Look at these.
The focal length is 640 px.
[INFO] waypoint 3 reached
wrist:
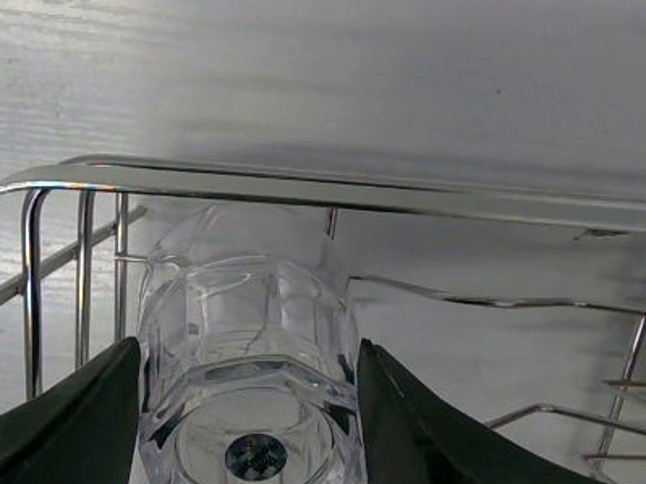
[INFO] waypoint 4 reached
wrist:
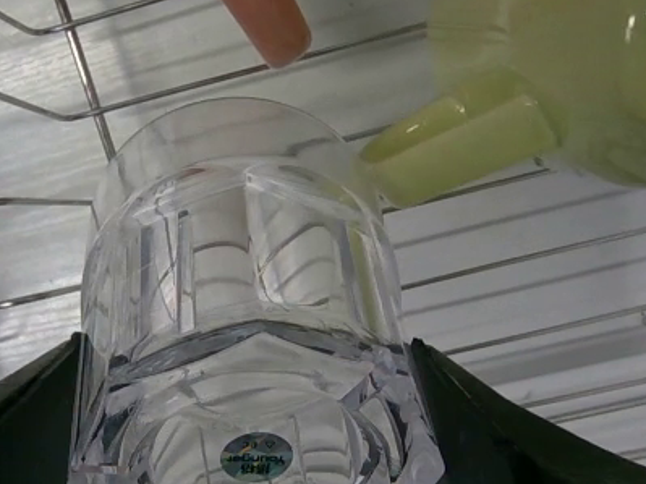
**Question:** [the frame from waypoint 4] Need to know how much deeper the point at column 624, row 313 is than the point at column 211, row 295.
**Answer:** 6.5 inches

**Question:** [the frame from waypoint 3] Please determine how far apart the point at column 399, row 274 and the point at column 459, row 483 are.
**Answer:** 6.3 inches

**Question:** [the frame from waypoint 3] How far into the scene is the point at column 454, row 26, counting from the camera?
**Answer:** 8.2 inches

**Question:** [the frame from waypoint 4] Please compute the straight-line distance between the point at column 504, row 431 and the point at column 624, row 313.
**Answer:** 8.3 inches

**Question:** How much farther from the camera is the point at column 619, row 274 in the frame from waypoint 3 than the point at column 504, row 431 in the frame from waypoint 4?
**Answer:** 5.8 inches

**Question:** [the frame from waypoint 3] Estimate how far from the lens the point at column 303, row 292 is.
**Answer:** 5.7 inches

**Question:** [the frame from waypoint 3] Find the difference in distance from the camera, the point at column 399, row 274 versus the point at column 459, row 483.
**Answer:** 6.2 inches

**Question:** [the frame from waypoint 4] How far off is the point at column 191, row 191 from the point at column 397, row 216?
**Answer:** 5.7 inches

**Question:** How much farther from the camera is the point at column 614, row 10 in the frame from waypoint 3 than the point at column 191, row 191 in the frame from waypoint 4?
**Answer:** 3.3 inches

